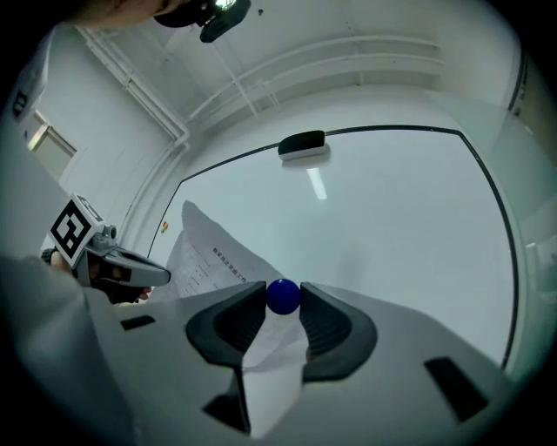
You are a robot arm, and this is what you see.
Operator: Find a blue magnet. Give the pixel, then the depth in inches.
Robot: (283, 296), 4 inches
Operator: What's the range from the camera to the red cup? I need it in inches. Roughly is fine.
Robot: I don't see any red cup in this image.
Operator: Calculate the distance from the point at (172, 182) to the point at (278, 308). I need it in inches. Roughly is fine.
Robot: It's about 88 inches.
